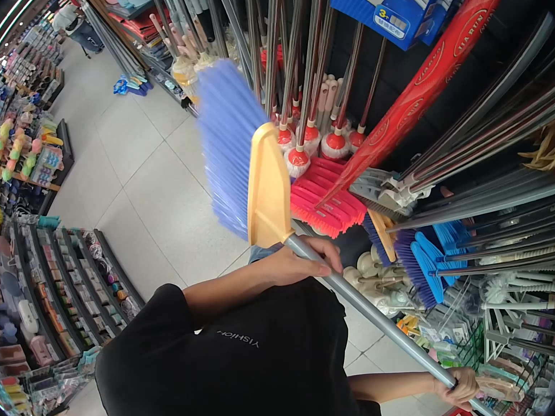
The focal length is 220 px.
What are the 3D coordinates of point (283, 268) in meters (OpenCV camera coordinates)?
(0.008, 0.084, 0.297)

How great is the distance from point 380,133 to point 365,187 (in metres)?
0.457

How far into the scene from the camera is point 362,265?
3.793 feet

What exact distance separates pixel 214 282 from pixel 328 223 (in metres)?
0.598

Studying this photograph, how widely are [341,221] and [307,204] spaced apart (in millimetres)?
158

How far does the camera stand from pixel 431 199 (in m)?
0.675

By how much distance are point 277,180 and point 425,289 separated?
2.404 feet

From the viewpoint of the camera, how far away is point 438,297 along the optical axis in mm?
544

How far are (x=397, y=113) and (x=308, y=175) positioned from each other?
621mm

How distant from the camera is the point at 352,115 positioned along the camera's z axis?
0.808 meters

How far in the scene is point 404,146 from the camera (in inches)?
33.49

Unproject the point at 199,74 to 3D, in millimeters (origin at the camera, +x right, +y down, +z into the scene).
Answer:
(-92, -158, 215)

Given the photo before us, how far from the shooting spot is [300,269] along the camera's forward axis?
282 mm

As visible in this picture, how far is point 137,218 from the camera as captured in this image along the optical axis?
1.648 m

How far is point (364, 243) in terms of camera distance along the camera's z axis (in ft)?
4.151

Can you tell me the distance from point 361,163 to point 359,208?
474 mm

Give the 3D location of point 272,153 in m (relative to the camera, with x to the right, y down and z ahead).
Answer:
(-0.005, -0.054, 0.215)

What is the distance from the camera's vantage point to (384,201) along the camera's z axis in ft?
2.383
